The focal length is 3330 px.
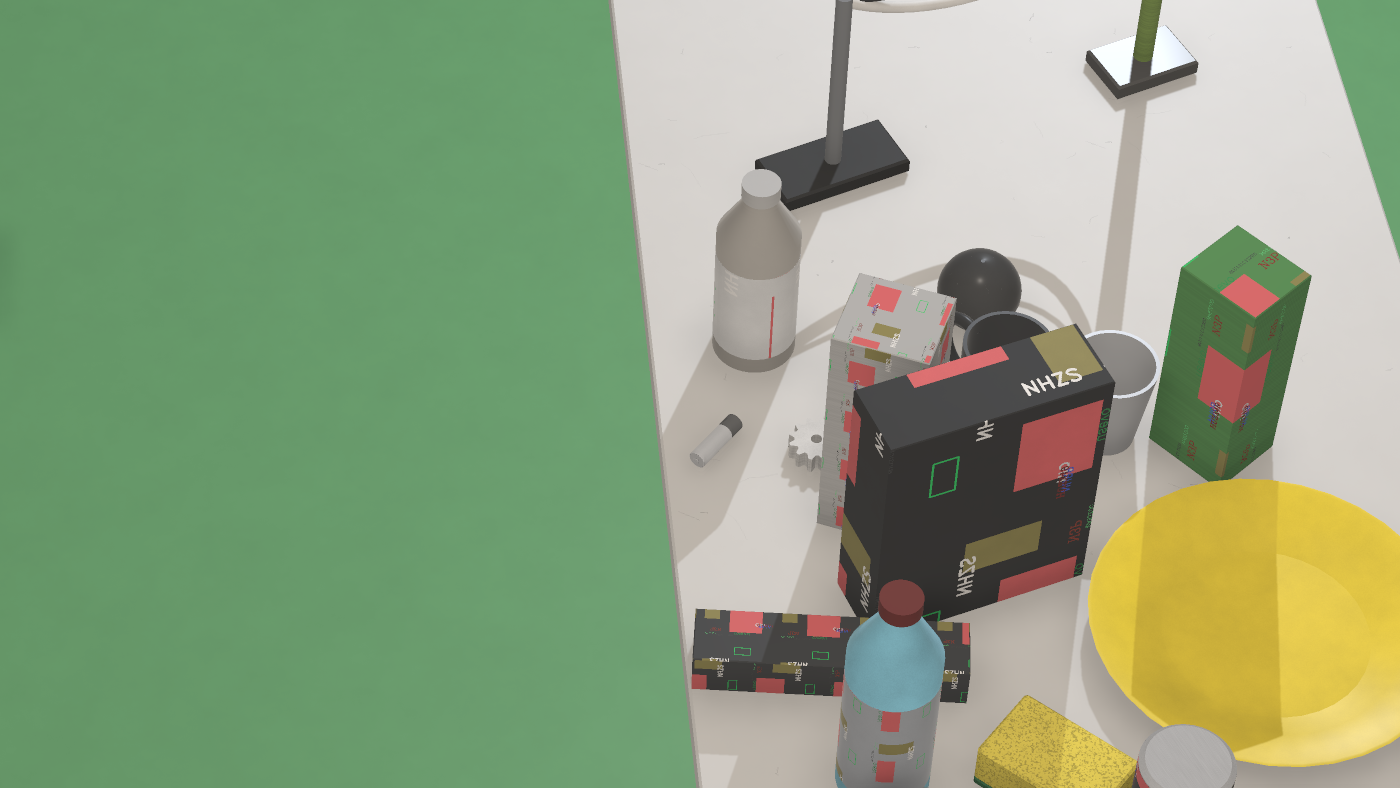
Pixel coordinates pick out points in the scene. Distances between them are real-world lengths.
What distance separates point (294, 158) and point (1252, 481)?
1790 millimetres

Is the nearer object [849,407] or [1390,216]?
[849,407]

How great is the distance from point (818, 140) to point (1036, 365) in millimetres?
494

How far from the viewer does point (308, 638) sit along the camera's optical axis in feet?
11.596

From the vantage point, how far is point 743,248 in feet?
8.246

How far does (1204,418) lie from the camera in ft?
8.211

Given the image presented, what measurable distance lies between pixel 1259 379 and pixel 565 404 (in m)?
1.414

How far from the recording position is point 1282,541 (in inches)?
98.25

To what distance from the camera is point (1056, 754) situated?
7.613 ft

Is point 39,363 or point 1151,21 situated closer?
point 1151,21

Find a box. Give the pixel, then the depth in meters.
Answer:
(799, 653), 2.379 meters

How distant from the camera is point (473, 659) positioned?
3.521 metres

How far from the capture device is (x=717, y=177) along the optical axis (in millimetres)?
2750

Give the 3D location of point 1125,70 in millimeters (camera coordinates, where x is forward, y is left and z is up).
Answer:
(2826, -362, 275)

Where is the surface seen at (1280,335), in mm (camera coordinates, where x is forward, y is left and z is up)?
(2448, -427, 43)

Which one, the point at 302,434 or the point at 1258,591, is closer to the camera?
the point at 1258,591

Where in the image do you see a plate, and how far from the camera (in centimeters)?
(1256, 619), 245.0 centimeters

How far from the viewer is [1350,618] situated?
2.452m

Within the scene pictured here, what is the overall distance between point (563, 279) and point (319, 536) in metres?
0.468
